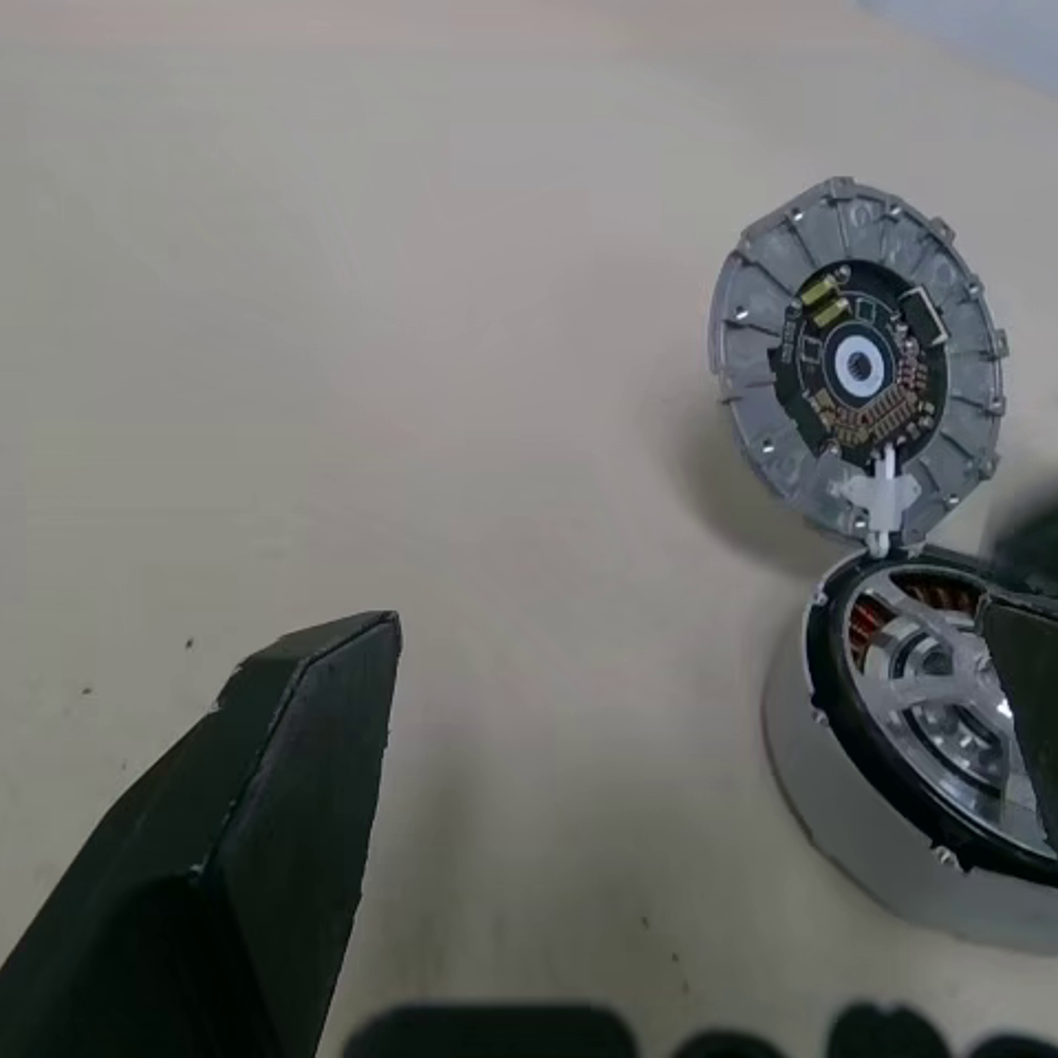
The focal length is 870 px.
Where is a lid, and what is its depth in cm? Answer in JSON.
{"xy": [858, 347], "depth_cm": 20.5}
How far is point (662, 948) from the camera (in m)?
0.152
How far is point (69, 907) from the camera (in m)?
0.058
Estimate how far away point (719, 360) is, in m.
0.194
